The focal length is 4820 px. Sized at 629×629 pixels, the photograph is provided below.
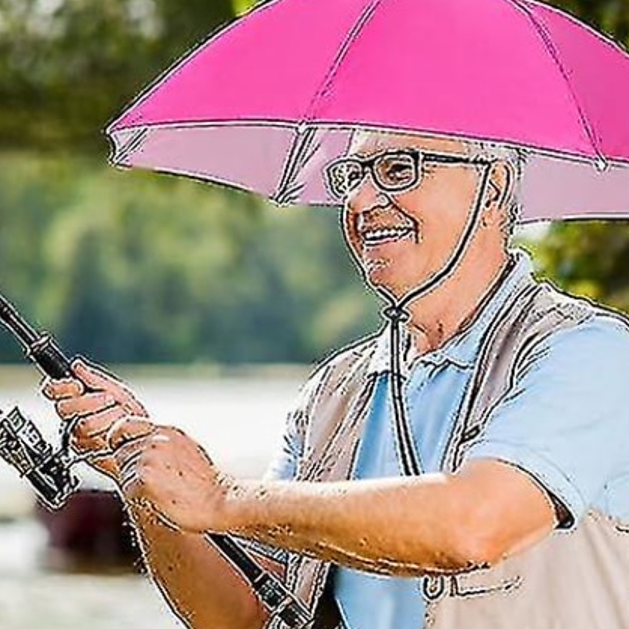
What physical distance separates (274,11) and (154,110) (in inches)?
9.7

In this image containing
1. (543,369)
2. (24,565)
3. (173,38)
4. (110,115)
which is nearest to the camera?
(543,369)

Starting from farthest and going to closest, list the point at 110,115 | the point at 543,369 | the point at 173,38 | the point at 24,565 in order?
1. the point at 24,565
2. the point at 110,115
3. the point at 173,38
4. the point at 543,369

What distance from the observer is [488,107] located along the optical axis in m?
5.02

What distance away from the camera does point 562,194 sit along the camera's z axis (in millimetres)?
5854

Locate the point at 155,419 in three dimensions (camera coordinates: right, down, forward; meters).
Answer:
(-0.16, 0.11, 4.99)

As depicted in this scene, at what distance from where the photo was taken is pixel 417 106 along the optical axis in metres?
5.00

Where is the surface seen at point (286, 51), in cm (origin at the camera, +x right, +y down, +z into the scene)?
(-3, -29, 540)

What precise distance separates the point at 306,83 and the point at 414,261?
32 centimetres

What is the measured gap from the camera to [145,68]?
21358 mm

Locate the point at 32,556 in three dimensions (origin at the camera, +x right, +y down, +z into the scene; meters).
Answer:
(-2.01, 1.72, 34.35)

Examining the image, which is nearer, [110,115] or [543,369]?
[543,369]

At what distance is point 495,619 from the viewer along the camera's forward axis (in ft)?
16.1

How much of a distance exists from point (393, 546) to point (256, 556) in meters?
0.98

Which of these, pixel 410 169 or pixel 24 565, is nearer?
pixel 410 169

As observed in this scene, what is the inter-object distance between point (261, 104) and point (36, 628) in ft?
67.8

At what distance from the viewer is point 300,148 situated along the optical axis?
20.1ft

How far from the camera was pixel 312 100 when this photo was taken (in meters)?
5.19

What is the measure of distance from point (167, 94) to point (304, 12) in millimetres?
200

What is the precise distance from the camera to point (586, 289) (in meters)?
10.6

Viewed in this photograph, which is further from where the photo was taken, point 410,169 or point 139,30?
point 139,30

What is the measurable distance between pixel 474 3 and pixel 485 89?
0.25 m

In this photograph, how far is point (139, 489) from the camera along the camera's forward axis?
15.6 ft
